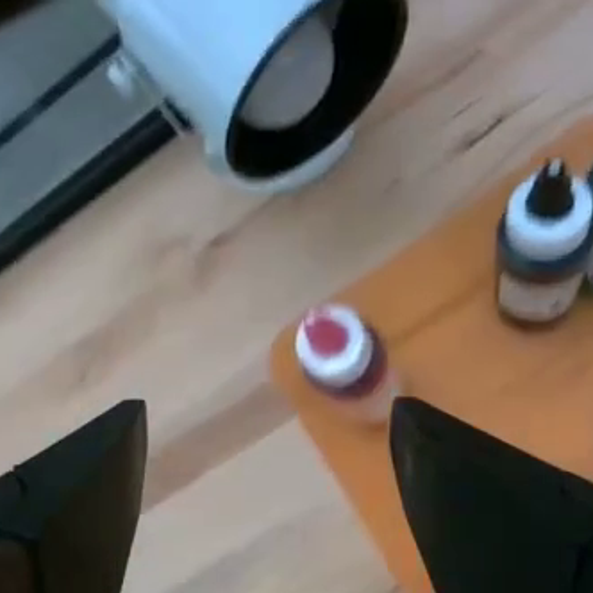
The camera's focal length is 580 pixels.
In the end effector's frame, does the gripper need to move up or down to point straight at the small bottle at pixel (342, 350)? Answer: Down
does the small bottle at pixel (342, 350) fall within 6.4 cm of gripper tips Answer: No
